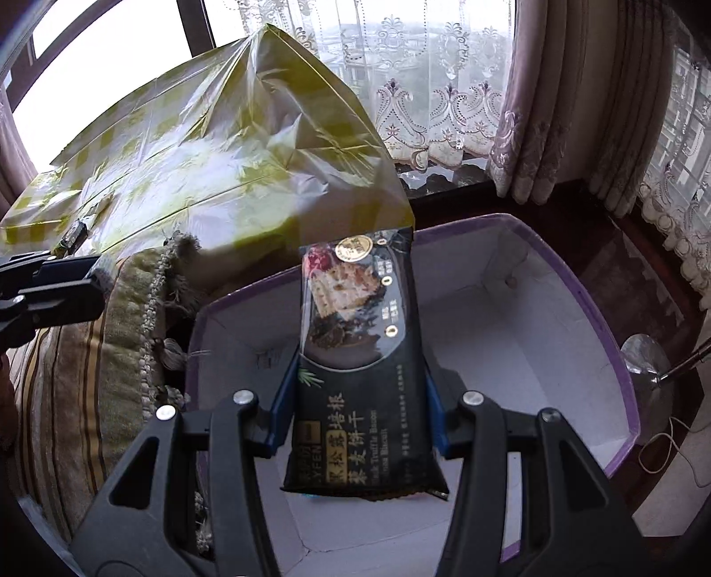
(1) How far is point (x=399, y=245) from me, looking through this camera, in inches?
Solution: 5.1
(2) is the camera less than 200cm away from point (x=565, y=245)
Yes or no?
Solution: yes
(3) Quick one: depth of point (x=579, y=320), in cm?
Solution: 18.0
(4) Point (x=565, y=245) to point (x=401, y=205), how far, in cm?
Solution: 111.4
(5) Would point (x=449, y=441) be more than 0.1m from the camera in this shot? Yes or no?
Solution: no
